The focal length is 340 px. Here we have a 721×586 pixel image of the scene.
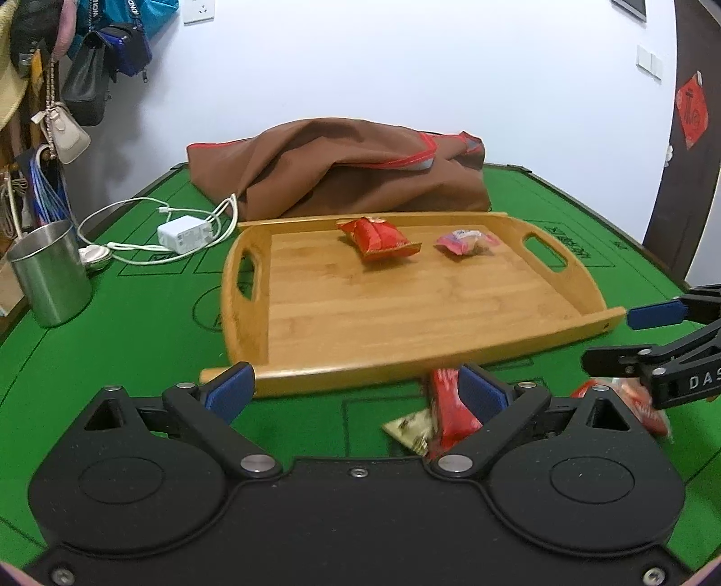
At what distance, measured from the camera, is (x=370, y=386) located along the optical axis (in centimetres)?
22.7

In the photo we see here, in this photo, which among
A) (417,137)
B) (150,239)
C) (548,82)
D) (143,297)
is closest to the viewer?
(143,297)

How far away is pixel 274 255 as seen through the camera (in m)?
0.36

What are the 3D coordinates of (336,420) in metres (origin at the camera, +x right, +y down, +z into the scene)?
(-0.014, 0.087, 0.203)

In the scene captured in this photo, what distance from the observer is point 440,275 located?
335 mm

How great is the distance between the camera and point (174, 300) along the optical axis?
0.30 m

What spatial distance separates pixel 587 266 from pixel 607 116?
33.17 inches

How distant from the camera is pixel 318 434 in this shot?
193 mm

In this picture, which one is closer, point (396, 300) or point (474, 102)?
point (396, 300)

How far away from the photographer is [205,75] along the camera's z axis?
2.223 feet

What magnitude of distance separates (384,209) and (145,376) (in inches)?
13.22

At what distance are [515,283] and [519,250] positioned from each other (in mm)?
81

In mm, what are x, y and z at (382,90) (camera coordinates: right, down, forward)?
(61, -494, 755)

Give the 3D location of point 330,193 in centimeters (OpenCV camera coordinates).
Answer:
(-3.6, -11.4, 41.1)

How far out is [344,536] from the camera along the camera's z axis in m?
0.04

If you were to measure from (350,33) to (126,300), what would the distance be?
77.3 centimetres

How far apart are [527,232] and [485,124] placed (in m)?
0.59

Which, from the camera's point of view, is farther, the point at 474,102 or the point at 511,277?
the point at 474,102

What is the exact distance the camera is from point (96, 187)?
0.78 m

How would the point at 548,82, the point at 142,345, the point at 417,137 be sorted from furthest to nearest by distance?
the point at 548,82
the point at 417,137
the point at 142,345

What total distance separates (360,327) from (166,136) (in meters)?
0.84

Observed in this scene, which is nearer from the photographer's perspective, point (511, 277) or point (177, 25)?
point (511, 277)

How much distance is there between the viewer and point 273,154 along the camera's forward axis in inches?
15.88
